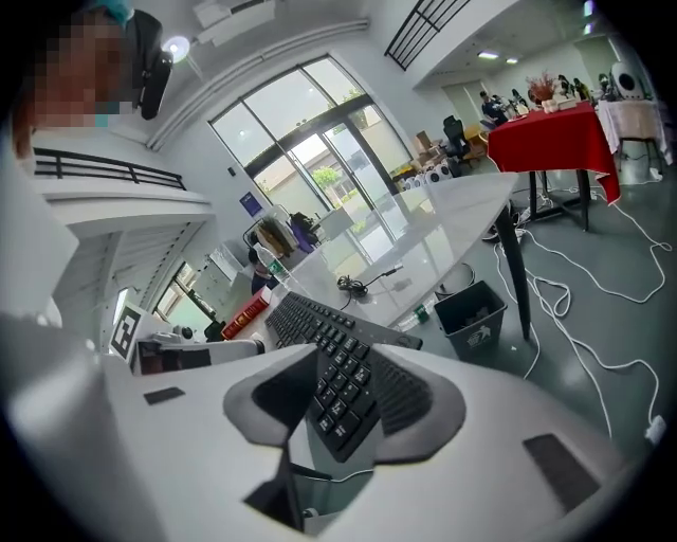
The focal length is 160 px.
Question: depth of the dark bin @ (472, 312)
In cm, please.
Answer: 63.4 cm

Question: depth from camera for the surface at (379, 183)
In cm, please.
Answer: 341.8 cm

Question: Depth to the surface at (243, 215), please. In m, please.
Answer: 2.911 m

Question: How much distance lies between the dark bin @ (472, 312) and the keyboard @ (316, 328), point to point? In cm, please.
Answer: 79.3 cm

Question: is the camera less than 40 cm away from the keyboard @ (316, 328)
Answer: yes

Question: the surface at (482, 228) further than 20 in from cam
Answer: no

